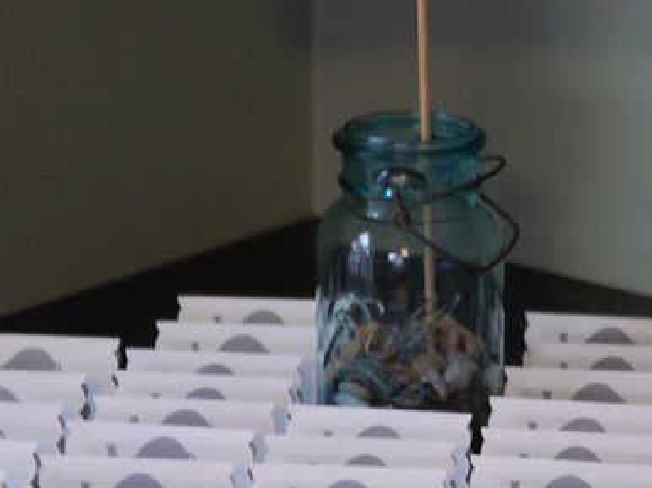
Input: Determine whether the blue glass mason jar near (412, 267) is narrower than 0.05 metres. Return a boolean.
Output: False
Input: Give me the range from the camera to the blue glass mason jar near (412, 267). Give it in m.
Output: Maybe 1.7 metres.
Input: Quick one: depth of the wooden skewer stick in m?
Output: It's roughly 1.7 metres from the lens.
